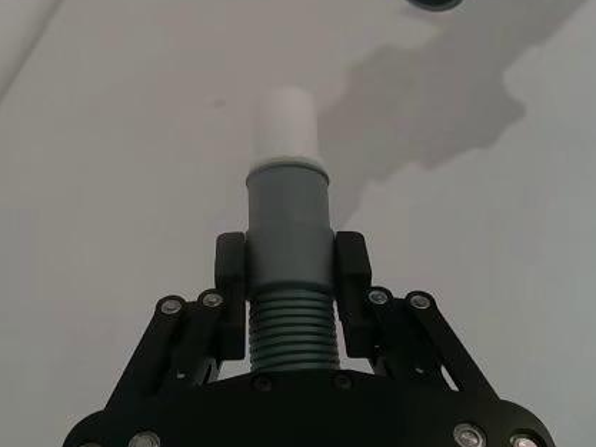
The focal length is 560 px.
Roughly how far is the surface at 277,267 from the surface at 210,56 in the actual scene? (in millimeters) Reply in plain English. A straight line from the surface at 277,267 to the surface at 210,56 would be 205 mm long.
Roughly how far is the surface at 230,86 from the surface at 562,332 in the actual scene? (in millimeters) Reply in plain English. A straight line from the surface at 230,86 to the surface at 562,332 would be 195 mm long.
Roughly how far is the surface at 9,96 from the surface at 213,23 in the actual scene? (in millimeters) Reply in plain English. A straight line from the surface at 9,96 to the surface at 213,23 would be 125 mm long.
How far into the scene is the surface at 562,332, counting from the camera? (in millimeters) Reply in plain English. The camera depth at the surface at 562,332 is 212 mm.
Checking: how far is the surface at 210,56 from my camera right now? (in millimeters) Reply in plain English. Looking through the camera, the surface at 210,56 is about 313 mm away.
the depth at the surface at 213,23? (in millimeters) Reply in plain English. From the lens, the surface at 213,23 is about 329 mm away.
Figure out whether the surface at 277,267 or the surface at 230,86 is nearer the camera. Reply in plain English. In this photo, of the surface at 230,86 and the surface at 277,267, the one closer to the camera is the surface at 277,267.
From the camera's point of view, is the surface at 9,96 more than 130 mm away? yes
